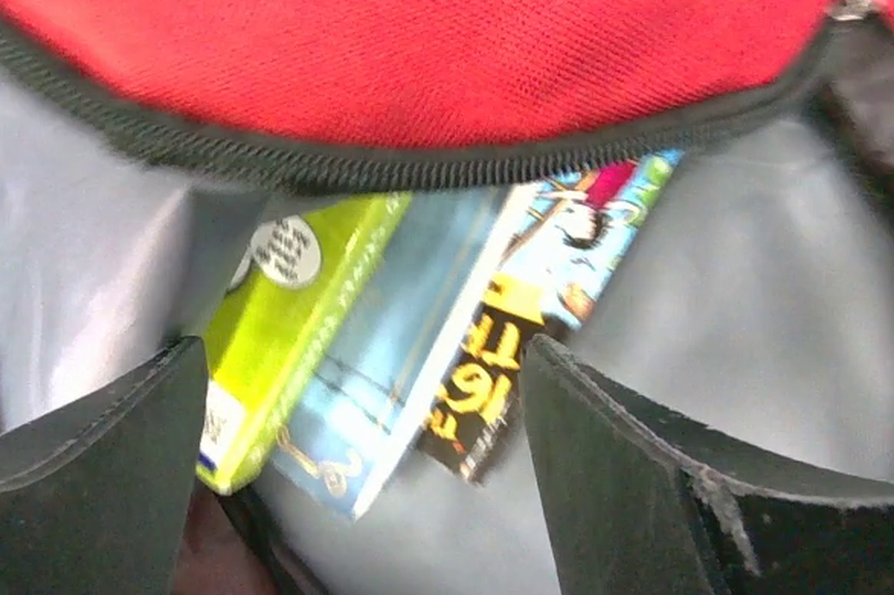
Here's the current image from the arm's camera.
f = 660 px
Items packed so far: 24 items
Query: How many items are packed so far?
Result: 24 items
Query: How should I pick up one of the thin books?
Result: Grip it gently across its narrow edges and pull it out slowly so the cover doesn't bend or catch.
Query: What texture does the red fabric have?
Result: It has a fine woven texture.
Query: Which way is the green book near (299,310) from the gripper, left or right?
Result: left
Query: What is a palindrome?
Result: A palindrome is a word or phrase that reads the same forwards and backwards, such as "level".
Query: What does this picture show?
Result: A few colourful books sit inside an open bag with a grey lining, beneath a red fabric flap with dark trim, with two dark gripper fingers in front.
